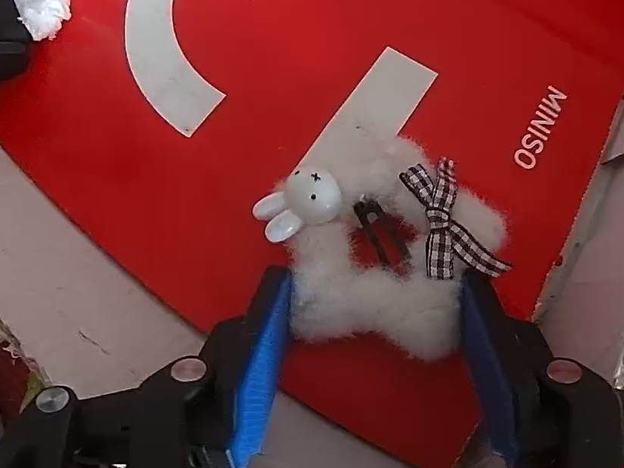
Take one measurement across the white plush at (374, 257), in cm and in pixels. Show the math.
Physical span ≈ 5.6 cm
Edges: (369, 331), (384, 136)
Apparent span = √((384 - 369)² + (331 - 136)²) = 196 px
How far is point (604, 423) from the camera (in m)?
0.060
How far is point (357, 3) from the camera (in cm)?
15.7
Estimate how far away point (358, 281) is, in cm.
12.3
